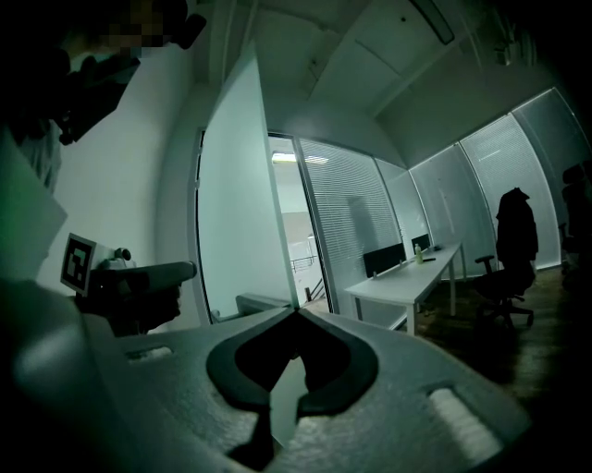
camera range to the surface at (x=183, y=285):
0.65 meters
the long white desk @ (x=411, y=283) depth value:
0.78 meters
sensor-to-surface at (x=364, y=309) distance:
1.07 meters
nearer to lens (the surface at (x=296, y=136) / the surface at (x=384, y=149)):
the surface at (x=296, y=136)
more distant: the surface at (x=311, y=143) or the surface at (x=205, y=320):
the surface at (x=311, y=143)
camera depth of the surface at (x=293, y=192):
1.17 meters
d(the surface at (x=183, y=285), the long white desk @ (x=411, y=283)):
1.46 meters
